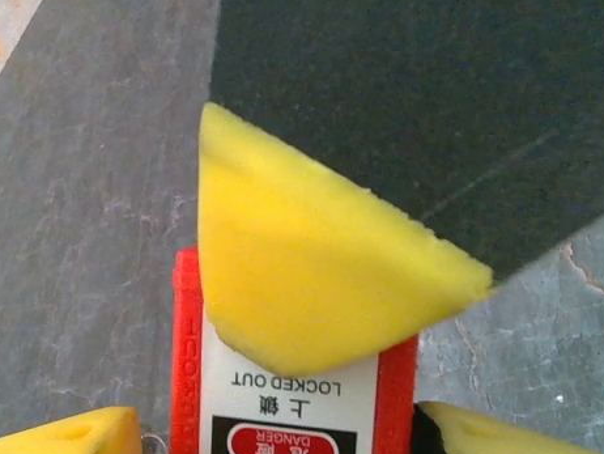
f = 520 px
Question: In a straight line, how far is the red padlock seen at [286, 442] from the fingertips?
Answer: 0.8 cm

